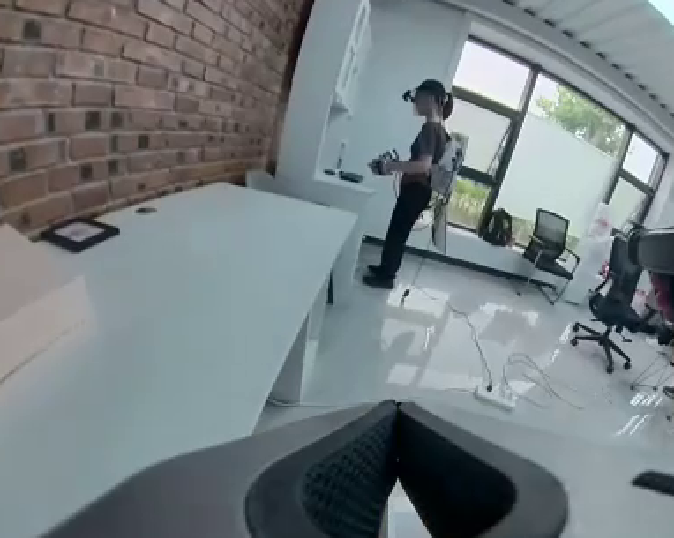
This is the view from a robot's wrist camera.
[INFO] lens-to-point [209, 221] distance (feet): 2
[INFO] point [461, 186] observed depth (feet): 10
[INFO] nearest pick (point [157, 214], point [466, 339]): point [157, 214]
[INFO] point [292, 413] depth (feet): 3
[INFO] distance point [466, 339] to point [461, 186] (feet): 7
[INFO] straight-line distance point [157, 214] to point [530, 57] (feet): 12
